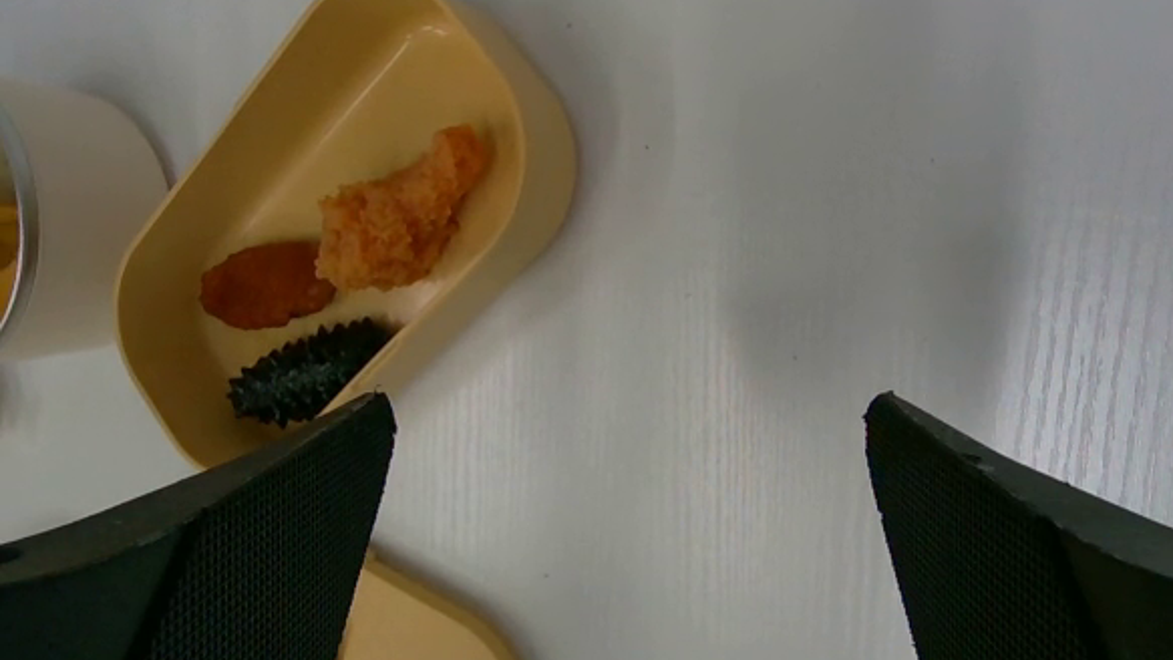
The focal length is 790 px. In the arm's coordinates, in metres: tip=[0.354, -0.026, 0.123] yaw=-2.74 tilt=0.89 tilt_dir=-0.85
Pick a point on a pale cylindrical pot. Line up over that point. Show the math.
Pale cylindrical pot: pixel (83, 163)
Spot straight below the gripper: (749, 354)
Offset right in the image ≈ -0.248 m
Offset up in the image ≈ 0.065 m
Image right, in the arm's axes = (cos(yaw), sin(yaw)) = (cos(-2.74), sin(-2.74)) = (-0.920, -0.391)
Image up, in the arm's axes = (-sin(yaw), cos(yaw)) = (0.391, -0.920)
Move = offset right × image right + offset up × image up = -0.248 × (-0.920, -0.391) + 0.065 × (0.391, -0.920) = (0.254, 0.037) m
Goal = tip + move = (0.354, -0.026) + (0.254, 0.037) = (0.608, 0.011) m
Length of the move = √(0.254² + 0.037²) = 0.257 m
Lined up before moving (within 0.02 m)? 0.257 ≥ 0.02, so no
